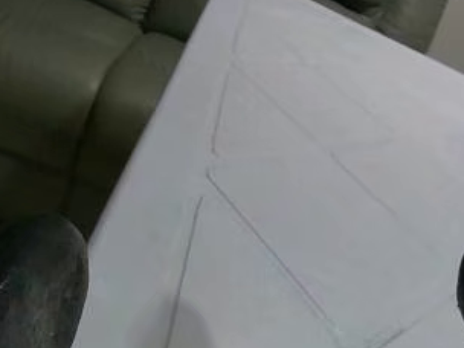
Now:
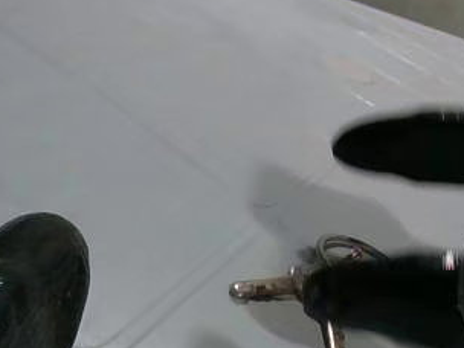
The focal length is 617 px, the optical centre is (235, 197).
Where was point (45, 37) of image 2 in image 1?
[408, 208]
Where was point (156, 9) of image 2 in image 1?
[461, 162]
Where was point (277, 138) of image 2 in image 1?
out of view
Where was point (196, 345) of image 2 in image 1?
out of view
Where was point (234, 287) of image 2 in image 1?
out of view
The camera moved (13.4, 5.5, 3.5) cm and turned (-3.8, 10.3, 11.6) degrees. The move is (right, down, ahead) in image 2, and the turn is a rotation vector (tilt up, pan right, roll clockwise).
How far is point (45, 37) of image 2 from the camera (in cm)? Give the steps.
Match in image 1: (408, 208)
Lens distortion: small
Corrected for the turn = (408, 208) rotated by (3.8, -10.3, -11.6) degrees = (289, 145)
Parallax in x = 289 - 45 = 244 px
Pixels from centre = 289 - 235 = 54 px
Depth = (focal length × move right - pixels from centre × move ahead) / parallax = (617 × 13.4 - 54 × 3.5) / 244 = (8267.8 - 189) / 244 = 8078.8 / 244 = 33.1 cm
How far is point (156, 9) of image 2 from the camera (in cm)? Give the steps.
Match in image 1: (461, 162)
Lens distortion: small
Corrected for the turn = (461, 162) rotated by (3.8, -10.3, -11.6) degrees = (329, 91)
Parallax in x = 329 - 156 = 173 px
Pixels from centre = 329 - 235 = 94 px
Depth = (focal length × move right - pixels from centre × move ahead) / parallax = (617 × 13.4 - 94 × 3.5) / 173 = (8267.8 - 329) / 173 = 7938.8 / 173 = 45.9 cm
